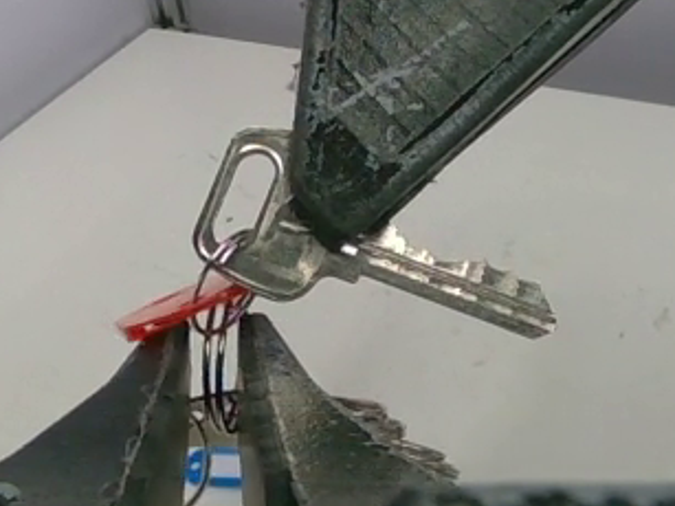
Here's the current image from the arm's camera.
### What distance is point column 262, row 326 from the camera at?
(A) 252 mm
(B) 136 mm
B

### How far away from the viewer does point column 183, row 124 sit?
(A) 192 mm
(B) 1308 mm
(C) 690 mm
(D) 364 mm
C

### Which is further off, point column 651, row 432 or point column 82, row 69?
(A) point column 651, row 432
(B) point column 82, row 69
B

